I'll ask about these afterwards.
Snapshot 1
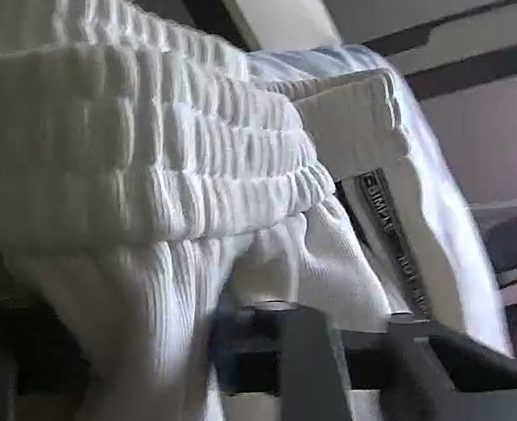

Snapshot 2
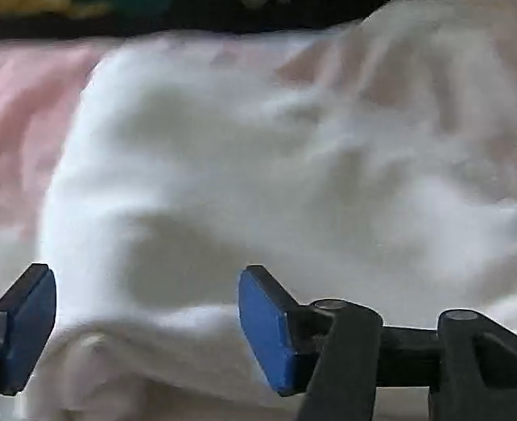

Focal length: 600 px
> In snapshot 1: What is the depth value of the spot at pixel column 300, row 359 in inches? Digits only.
3.5
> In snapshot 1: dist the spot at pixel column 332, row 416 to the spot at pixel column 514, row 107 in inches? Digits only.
57.5
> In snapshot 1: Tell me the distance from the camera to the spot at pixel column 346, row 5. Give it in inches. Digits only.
59.7
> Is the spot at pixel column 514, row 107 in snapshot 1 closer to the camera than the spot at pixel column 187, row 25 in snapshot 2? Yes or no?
no
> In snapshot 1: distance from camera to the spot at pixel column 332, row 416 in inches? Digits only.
2.9
